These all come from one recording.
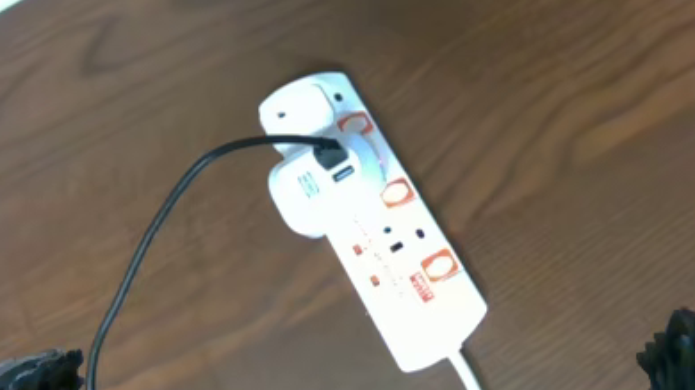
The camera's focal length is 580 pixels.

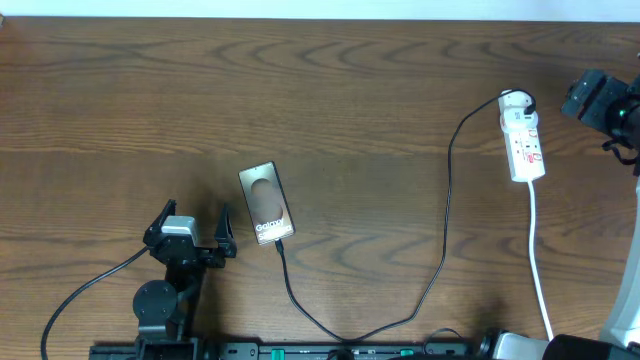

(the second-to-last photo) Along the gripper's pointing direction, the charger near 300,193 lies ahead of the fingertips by 24.2 cm.
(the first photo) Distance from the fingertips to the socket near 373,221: 27.8 cm.
